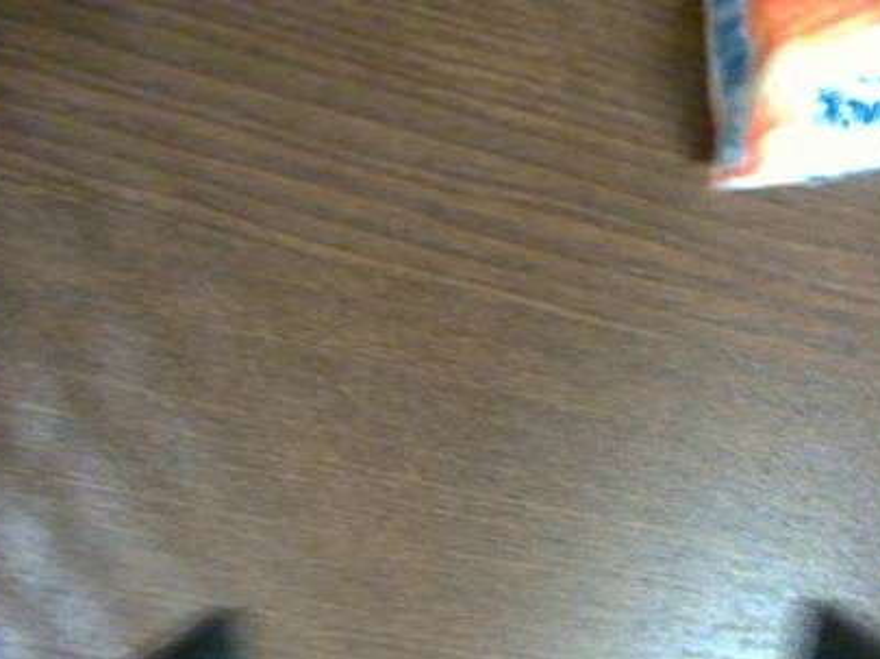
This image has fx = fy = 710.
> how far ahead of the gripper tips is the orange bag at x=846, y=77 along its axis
Approximately 82 mm.
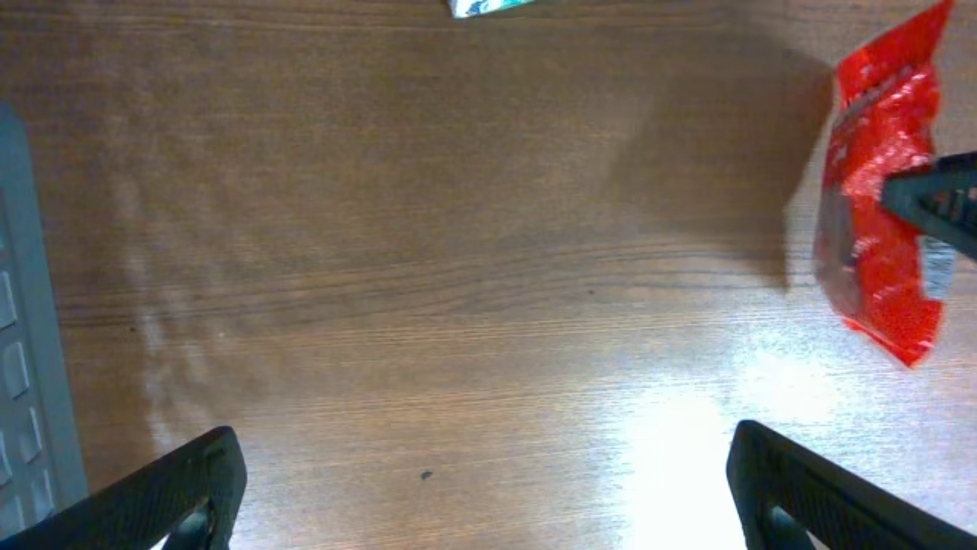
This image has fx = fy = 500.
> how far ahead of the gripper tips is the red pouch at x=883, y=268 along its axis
Approximately 163 mm.
